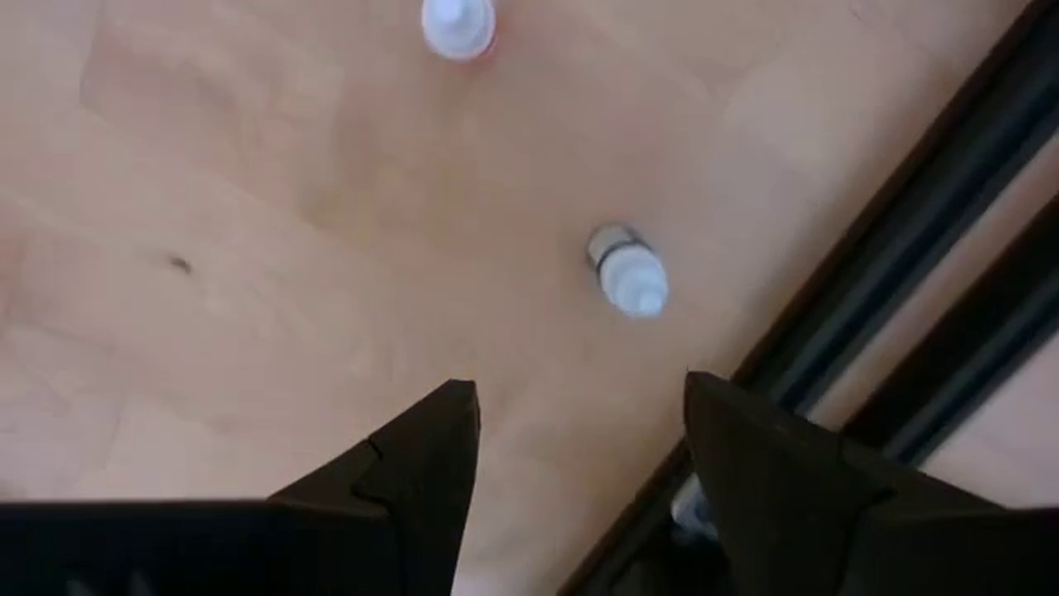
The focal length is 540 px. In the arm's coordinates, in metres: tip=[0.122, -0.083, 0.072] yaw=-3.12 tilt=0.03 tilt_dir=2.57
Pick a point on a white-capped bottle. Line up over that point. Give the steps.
White-capped bottle: at (626, 272)
Going straight down, the gripper lands at: (557, 266)
Error right in the image: about 0.018 m
Error up in the image: about 0.009 m
Image right, in the arm's axes = (cos(yaw), sin(yaw)) = (cos(-3.12), sin(-3.12)) = (-1.000, -0.022)
Image up, in the arm's axes = (-sin(yaw), cos(yaw)) = (0.022, -1.000)
Move = error right * image right + error up * image up = 0.018 * (-1.000, -0.022) + 0.009 * (0.022, -1.000) = (-0.018, -0.009) m
Goal = tip + move = (0.122, -0.083) + (-0.018, -0.009) = (0.104, -0.092) m
Distance to move = sqrt((-0.018)^2 + (-0.009)^2) = 0.02012 m
Already lined up (within 0.02 m)? 0.02012 >= 0.02, so no
